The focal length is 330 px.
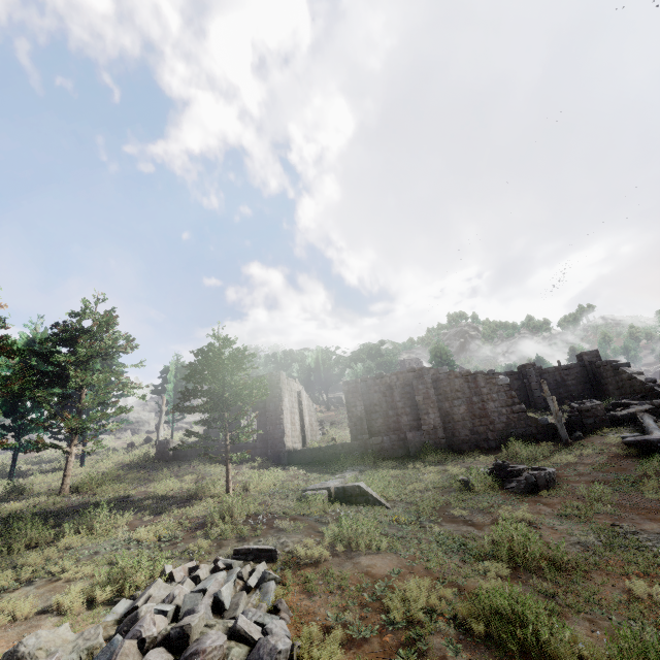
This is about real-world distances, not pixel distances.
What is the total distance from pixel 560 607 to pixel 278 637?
534 cm

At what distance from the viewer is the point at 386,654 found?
5.28 m

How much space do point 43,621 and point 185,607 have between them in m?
2.81

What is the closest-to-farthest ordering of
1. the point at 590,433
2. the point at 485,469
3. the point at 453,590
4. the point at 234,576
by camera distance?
1. the point at 453,590
2. the point at 234,576
3. the point at 485,469
4. the point at 590,433

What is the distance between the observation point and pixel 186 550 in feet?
30.7

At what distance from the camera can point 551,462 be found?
53.8ft

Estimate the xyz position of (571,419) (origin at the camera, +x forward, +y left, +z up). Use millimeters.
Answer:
(20109, -14736, -5436)

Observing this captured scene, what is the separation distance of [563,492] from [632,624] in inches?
308

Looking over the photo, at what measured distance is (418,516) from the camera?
12086mm

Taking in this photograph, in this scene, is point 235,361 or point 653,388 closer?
point 235,361

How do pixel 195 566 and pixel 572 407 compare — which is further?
pixel 572 407

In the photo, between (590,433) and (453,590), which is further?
(590,433)

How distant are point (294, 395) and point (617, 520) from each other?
2252 centimetres

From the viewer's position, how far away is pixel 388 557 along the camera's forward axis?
839 centimetres

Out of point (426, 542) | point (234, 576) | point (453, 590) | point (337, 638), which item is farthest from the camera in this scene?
point (426, 542)

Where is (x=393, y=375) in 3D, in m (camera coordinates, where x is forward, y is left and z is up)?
(24.11, -4.63, -3.35)

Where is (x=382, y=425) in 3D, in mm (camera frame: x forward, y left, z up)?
(23453, -3701, -6779)

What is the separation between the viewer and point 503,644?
5180 millimetres

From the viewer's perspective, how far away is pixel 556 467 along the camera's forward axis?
15656 mm

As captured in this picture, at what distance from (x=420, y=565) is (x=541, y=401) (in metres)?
26.1

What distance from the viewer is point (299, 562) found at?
324 inches

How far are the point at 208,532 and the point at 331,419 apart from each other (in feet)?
120

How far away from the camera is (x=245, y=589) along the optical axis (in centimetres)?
678
